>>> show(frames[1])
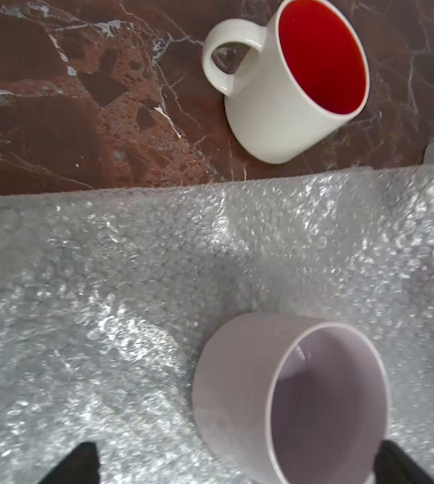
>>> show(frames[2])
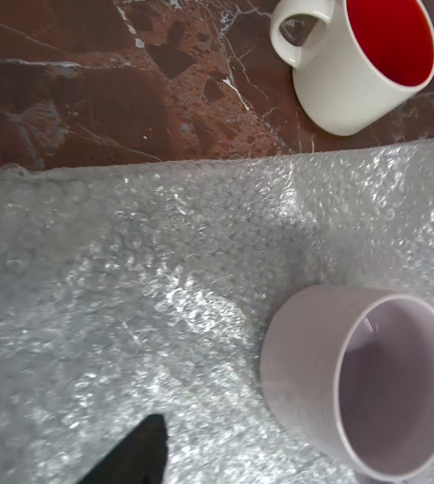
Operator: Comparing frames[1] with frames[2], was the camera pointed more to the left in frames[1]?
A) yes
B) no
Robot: B)
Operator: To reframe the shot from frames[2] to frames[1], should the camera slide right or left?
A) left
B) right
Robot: B)
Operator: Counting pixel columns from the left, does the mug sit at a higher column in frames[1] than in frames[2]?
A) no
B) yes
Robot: A)
